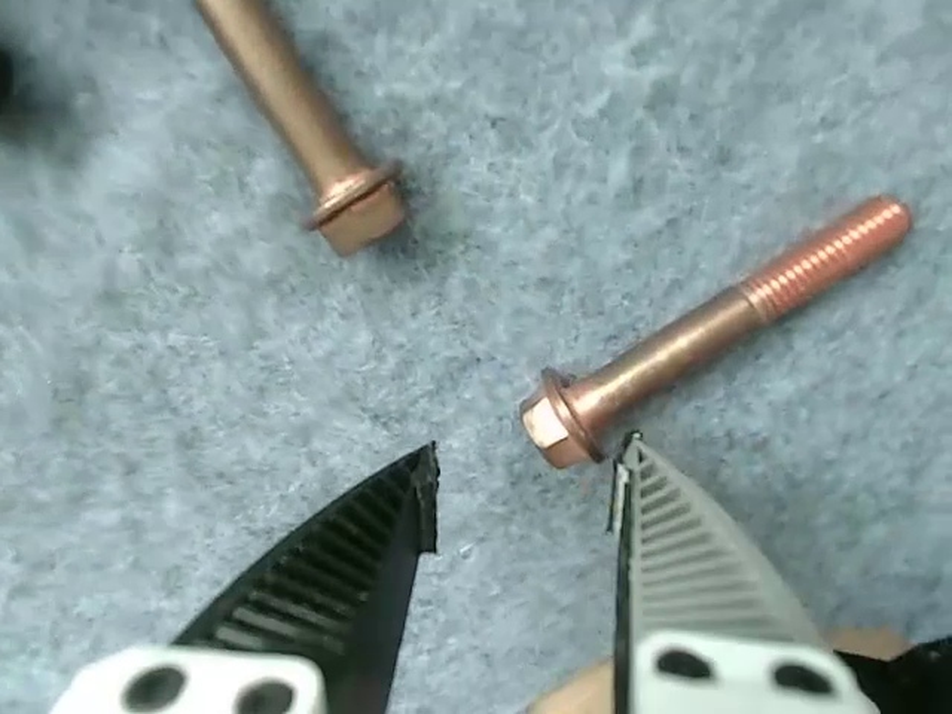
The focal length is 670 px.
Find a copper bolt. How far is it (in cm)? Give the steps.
Location: (699, 335)
Edge pixels: (535, 442), (869, 199)
Apparent size = sqrt((869 - 535)^2 + (442 - 199)^2) = 413 px
Actual size: about 7.2 cm
Depth = focal length * actual size / apparent size = 670 * 7.2 / 413 = 11.7 cm
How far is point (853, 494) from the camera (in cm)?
14.3
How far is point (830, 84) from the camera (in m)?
0.111
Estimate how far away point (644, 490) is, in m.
0.113
